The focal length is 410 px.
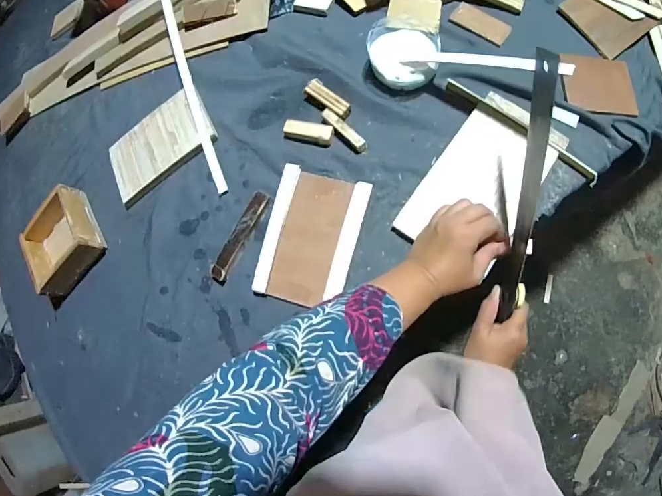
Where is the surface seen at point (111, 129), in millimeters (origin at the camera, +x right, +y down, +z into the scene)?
(-356, -183, 564)

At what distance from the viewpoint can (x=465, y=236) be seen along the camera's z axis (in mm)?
389

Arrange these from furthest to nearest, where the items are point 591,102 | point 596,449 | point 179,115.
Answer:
1. point 596,449
2. point 179,115
3. point 591,102

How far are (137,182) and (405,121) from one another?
1.232 feet

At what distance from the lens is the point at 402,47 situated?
46.3cm

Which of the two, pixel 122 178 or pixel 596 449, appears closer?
pixel 122 178

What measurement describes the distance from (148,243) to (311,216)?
236 mm

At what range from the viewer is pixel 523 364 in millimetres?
1103

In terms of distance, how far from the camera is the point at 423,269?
39.0 centimetres

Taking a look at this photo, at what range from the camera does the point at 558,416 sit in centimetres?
106.0

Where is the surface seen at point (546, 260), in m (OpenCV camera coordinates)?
(0.647, 0.038, 1.110)

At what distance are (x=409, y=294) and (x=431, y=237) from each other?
0.206ft

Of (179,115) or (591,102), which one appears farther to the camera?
(179,115)

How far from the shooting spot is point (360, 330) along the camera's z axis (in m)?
0.323

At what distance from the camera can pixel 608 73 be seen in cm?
41.4

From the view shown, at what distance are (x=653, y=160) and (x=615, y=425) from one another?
36.12 inches

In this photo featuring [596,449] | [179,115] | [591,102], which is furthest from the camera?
[596,449]

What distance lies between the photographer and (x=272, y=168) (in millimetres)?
494

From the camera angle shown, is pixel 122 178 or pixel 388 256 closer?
pixel 388 256

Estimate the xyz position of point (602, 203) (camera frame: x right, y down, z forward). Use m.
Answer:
(0.851, -0.146, 1.085)

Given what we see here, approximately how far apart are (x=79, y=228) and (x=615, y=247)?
1.388 metres

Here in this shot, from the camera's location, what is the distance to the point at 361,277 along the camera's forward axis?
18.08 inches

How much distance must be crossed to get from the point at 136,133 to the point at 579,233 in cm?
120.7
